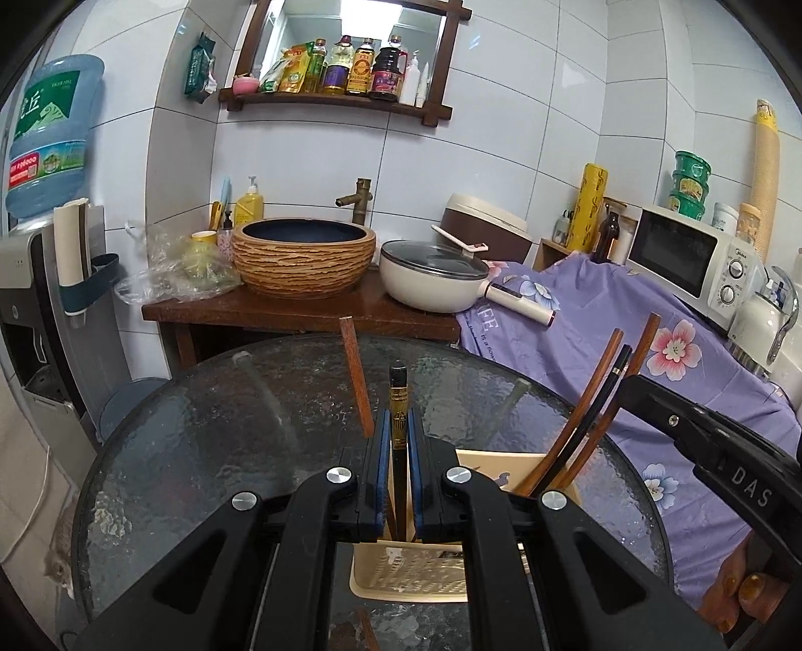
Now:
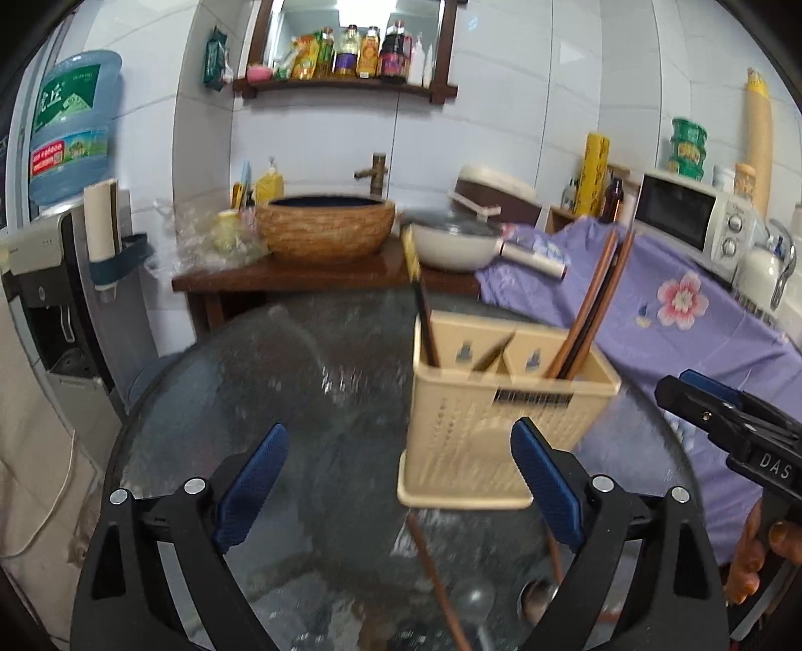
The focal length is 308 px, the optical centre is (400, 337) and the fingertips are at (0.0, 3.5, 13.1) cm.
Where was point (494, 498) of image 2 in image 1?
[445, 596]
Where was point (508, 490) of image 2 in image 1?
[457, 592]
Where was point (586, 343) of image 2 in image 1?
[571, 460]
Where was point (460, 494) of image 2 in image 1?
[410, 594]
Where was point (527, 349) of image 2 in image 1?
[494, 468]
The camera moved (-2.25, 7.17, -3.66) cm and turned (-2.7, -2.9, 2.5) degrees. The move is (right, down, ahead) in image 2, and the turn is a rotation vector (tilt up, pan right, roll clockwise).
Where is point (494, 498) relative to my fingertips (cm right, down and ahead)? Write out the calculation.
Match in image 1: (445, 596)
Lens distortion: too large to triangulate
Estimated depth: about 24.5 cm
Right of the camera: about 8.6 cm
Down from the camera: about 14.7 cm
From the fingertips = (right, down, depth) - fingertips = (8.6, 14.7, 24.5) - (0.0, 3.5, 13.1) = (8.6, 11.2, 11.4) cm
Would the fingertips close on that exact spot? no
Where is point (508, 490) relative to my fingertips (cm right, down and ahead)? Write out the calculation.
Match in image 1: (457, 592)
Lens distortion: too large to triangulate
Estimated depth: about 23.5 cm
Right of the camera: about 9.5 cm
Down from the camera: about 13.5 cm
From the fingertips = (right, down, depth) - fingertips = (9.5, 13.5, 23.5) - (0.0, 3.5, 13.1) = (9.5, 10.0, 10.4) cm
Would the fingertips close on that exact spot? no
